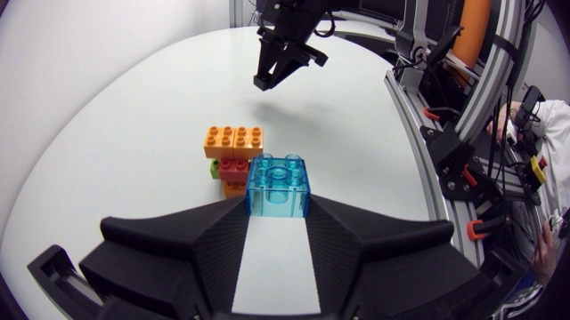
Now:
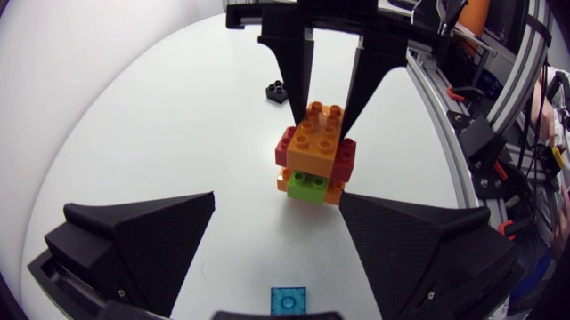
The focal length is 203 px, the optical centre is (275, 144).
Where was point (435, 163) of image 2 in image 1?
[406, 168]
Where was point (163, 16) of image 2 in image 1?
[173, 21]
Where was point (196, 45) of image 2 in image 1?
[201, 53]
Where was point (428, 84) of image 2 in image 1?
[407, 104]
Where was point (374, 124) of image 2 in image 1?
[352, 132]
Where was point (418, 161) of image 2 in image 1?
[389, 165]
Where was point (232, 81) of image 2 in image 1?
[231, 87]
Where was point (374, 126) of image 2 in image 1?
[352, 134]
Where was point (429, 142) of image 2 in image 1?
[402, 152]
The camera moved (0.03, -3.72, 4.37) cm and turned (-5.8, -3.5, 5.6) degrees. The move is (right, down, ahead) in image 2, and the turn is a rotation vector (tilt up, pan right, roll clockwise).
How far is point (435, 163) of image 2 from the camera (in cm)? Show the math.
In image 1: (406, 168)
Lens distortion: too large to triangulate
Estimated depth ≈ 23.2 cm
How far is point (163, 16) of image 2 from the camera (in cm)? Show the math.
In image 1: (173, 21)
Lens distortion: too large to triangulate
Estimated depth ≈ 66.9 cm
